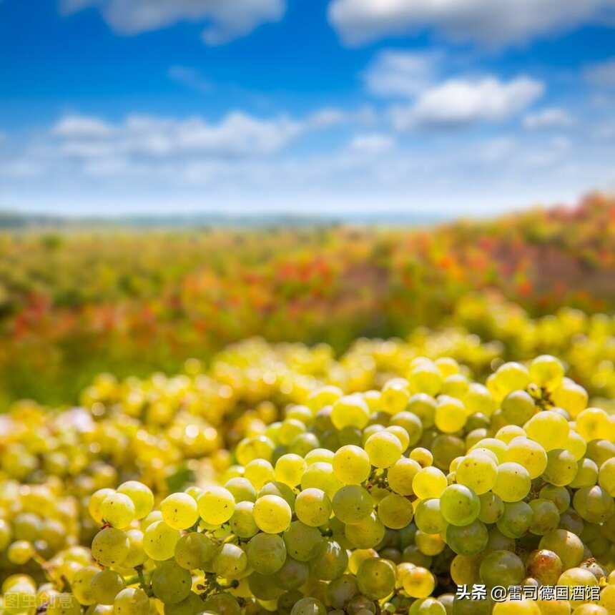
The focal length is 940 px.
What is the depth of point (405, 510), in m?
0.31
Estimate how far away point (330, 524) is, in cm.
31.9
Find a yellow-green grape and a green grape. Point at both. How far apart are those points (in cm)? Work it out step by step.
Yellow-green grape: pixel (477, 473), depth ≈ 30.4 cm
Green grape: pixel (548, 430), depth ≈ 32.3 cm
Difference in the image plane ≈ 3.0 cm
Depth difference = 32.3 − 30.4 = 1.9 cm
Distance = √(difference in the image plane² + depth difference²) = √(3.0² + 1.9²) = 3.6 cm
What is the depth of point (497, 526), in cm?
31.1
